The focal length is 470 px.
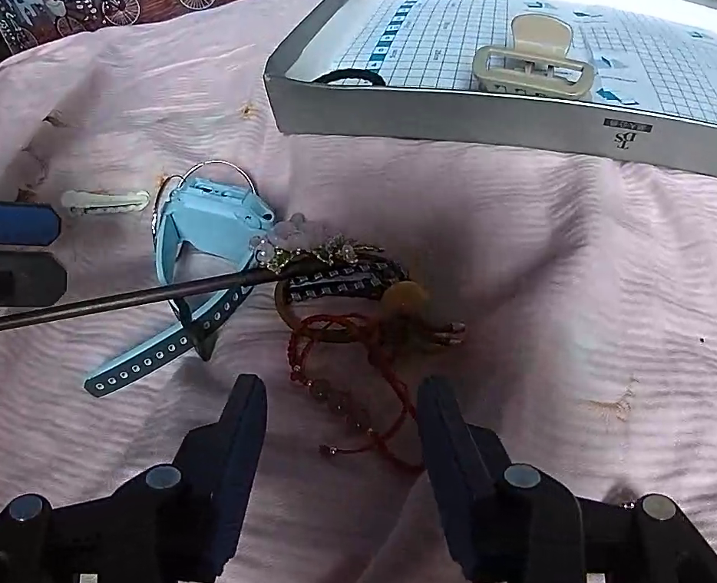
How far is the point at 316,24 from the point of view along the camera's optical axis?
29.0 cm

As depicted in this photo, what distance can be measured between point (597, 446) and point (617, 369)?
2.9 centimetres

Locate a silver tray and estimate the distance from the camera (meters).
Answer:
(503, 118), 0.199 meters

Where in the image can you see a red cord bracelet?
(318, 341)

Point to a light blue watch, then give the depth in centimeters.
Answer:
(211, 214), 19.9 centimeters

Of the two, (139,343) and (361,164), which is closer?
(139,343)

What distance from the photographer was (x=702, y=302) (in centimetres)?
15.4

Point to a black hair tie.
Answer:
[348,74]

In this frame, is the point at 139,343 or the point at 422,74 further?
the point at 422,74

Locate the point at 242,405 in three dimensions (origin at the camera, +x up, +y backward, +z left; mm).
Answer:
(-27, -105, 26)

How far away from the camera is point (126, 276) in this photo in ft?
0.695

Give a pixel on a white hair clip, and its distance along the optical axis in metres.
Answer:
(107, 200), 0.242 metres

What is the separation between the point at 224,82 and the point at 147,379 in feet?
0.728

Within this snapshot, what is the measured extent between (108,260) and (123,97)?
7.06 inches

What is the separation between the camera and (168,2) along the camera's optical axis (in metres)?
0.847

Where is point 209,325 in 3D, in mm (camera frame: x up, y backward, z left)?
(-14, -182, 59)

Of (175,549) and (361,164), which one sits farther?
(361,164)

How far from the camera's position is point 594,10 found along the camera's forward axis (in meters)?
0.310

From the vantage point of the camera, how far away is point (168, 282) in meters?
0.201

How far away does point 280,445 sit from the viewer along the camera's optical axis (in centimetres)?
14.5

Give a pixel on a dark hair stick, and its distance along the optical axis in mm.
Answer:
(119, 303), 171 mm

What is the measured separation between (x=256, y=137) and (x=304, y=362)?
0.151m

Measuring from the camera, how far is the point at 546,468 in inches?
4.87
